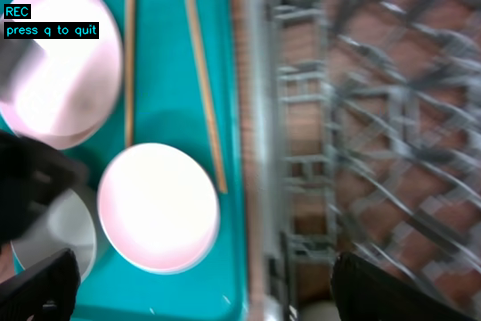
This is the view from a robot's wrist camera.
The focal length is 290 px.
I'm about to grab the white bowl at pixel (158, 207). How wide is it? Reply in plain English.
The white bowl at pixel (158, 207) is roughly 13.0 centimetres across.

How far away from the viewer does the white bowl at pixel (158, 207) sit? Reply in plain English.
Relative to the camera, the white bowl at pixel (158, 207) sits at a depth of 30.3 centimetres.

